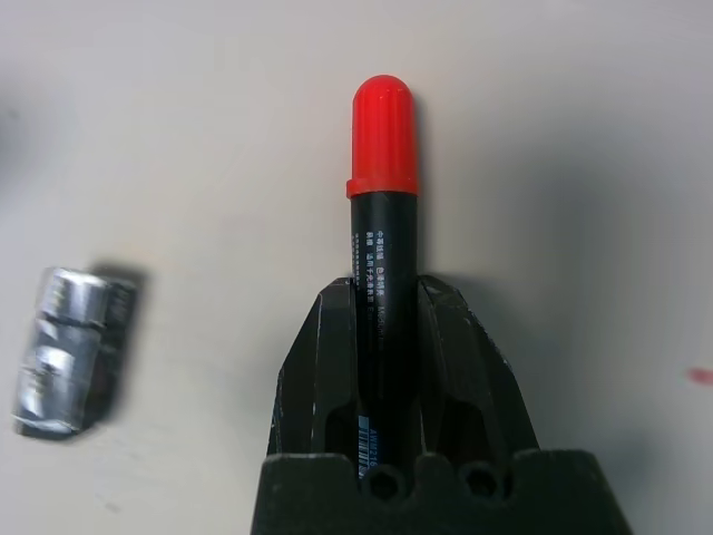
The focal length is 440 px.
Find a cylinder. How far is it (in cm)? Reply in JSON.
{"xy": [72, 351], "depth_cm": 11.2}
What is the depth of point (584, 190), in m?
0.120
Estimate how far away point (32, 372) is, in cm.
11.1
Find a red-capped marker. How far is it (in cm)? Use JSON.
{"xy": [382, 212], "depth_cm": 11.0}
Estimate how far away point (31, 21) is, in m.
0.135
